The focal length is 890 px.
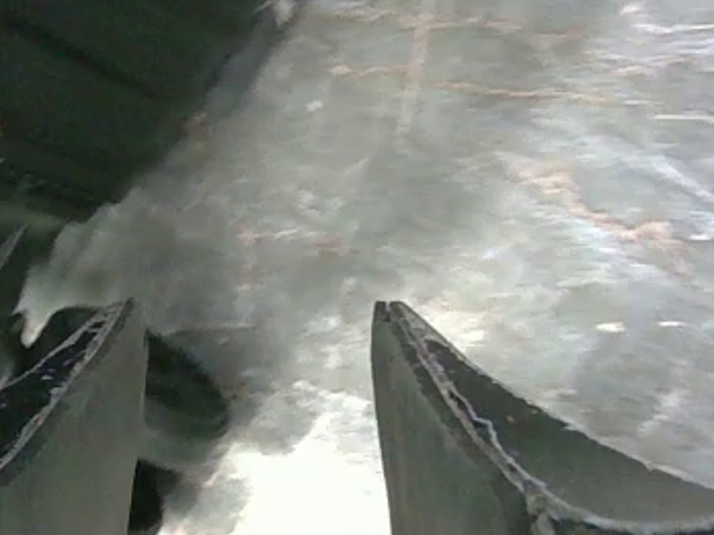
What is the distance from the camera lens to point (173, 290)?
0.246 meters

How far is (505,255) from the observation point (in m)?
0.212

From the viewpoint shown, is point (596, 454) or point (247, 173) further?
point (247, 173)

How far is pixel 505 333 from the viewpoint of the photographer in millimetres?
210

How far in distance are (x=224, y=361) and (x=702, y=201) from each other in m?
0.122

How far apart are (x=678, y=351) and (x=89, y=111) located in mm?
136

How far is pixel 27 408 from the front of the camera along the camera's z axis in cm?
9.4

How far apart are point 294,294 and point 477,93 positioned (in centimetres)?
6.9

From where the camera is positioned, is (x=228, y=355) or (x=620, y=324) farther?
(x=228, y=355)

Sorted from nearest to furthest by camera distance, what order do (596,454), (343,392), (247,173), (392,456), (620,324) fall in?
1. (596,454)
2. (392,456)
3. (620,324)
4. (343,392)
5. (247,173)

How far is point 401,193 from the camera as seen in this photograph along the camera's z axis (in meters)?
0.224

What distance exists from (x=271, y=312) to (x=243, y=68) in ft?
0.232

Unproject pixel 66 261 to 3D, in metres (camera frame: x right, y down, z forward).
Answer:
(-0.088, -0.002, 0.262)

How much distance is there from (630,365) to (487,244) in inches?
1.64

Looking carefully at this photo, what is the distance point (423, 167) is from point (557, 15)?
4.8cm

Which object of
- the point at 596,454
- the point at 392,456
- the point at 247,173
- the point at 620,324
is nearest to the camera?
the point at 596,454

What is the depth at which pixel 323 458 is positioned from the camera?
0.222m

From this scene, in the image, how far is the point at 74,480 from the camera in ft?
0.310

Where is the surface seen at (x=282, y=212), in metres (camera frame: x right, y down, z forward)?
(-0.021, -0.015, 0.237)

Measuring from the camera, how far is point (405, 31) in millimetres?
231

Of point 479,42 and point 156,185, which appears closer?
point 479,42

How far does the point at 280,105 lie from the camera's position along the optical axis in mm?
242

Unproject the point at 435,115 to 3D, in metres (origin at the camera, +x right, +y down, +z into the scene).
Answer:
(0.019, -0.038, 0.224)
